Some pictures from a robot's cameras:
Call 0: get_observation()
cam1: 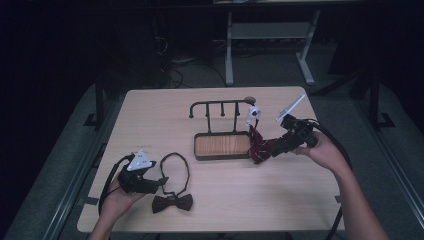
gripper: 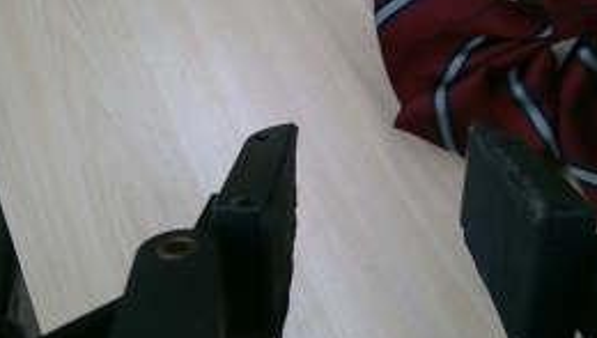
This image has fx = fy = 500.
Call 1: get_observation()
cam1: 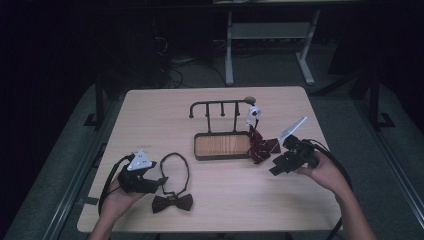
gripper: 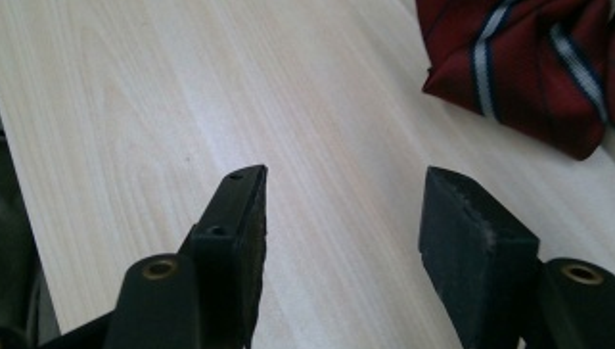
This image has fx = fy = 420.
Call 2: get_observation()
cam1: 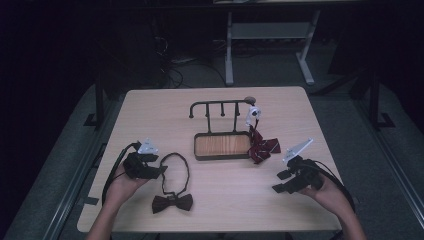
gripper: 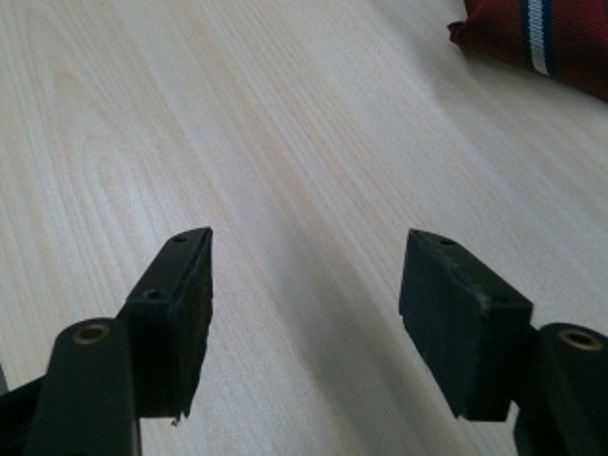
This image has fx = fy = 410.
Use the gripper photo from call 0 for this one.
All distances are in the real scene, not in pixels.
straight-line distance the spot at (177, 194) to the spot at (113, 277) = 2.0 inches.
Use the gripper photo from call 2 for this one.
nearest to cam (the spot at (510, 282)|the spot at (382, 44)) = The spot at (510, 282).
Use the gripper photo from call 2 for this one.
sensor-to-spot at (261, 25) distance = 6.5 inches.
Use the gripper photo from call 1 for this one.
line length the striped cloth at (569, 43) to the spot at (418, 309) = 4.3 inches.
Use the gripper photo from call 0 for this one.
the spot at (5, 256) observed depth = 13.3 inches.
